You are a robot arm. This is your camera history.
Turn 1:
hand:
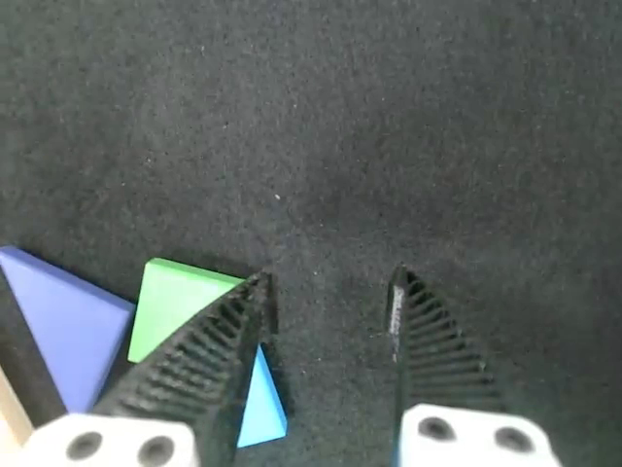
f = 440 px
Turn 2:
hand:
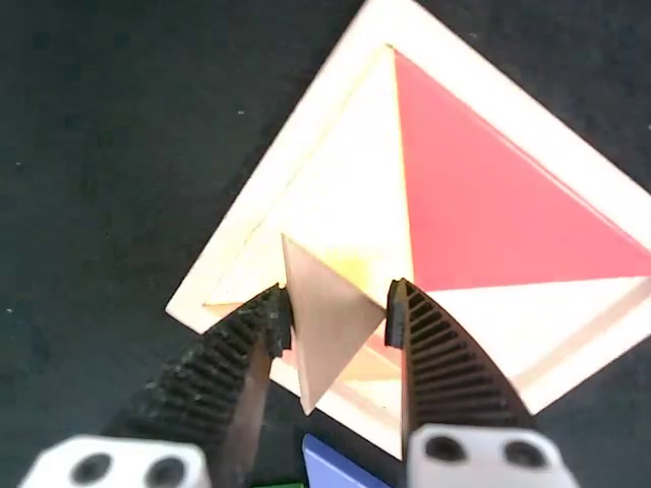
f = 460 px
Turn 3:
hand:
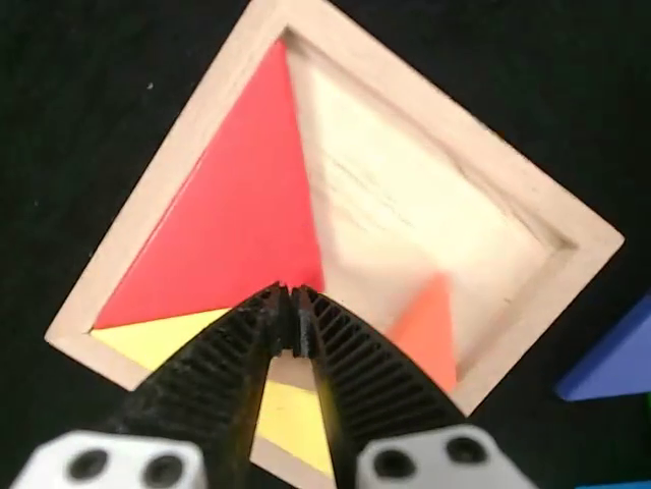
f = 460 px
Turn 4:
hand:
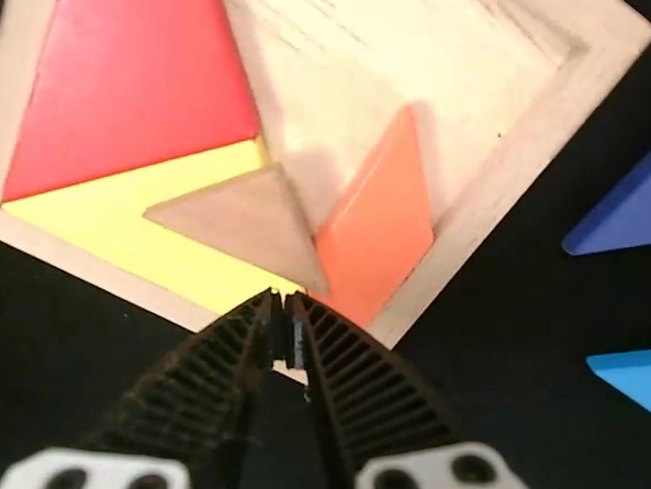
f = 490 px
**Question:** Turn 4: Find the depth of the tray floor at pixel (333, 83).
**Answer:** about 4.5 in

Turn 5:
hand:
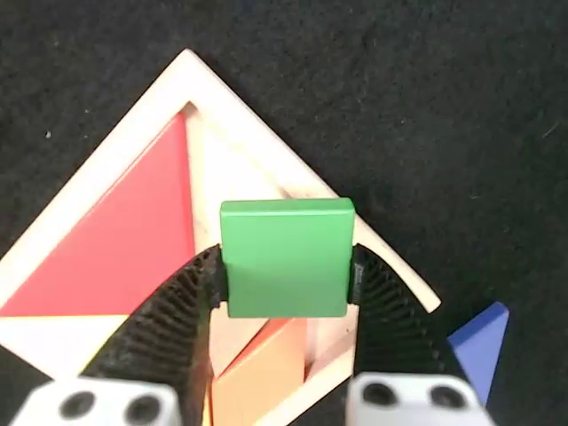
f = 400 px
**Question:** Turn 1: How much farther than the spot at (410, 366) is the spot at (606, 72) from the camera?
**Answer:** about 1.6 in

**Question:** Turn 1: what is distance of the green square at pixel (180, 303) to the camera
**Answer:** about 5.6 in

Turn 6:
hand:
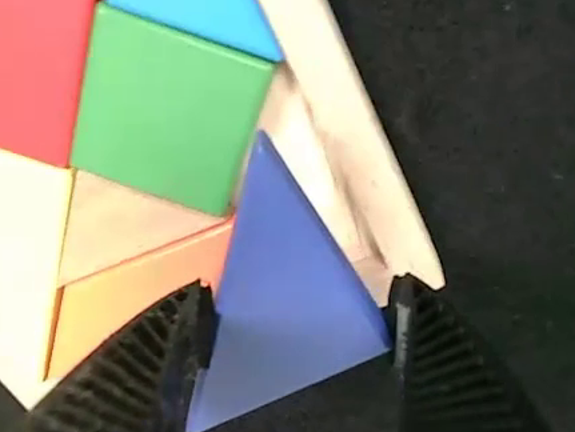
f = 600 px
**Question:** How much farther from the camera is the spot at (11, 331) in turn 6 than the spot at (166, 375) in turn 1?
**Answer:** 2.8 in

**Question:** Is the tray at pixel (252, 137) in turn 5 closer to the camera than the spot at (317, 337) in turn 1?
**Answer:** yes

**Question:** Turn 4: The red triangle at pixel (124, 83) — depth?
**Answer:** about 4.5 in

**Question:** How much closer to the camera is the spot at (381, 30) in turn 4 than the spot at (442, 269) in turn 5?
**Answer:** 1.5 in

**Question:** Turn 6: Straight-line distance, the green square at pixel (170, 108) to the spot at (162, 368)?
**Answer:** about 2.0 in

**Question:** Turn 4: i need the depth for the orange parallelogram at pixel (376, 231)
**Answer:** about 4.9 in

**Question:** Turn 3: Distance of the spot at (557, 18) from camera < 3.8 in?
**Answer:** no

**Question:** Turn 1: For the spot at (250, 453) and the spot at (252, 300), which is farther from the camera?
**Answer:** the spot at (250, 453)

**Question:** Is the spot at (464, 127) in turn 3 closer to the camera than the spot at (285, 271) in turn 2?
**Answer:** yes

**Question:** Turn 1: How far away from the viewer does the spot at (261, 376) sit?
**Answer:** about 5.7 in

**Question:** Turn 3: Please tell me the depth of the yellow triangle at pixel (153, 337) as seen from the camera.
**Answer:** about 5.3 in

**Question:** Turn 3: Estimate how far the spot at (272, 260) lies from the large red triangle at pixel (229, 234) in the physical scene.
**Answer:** about 0.6 in

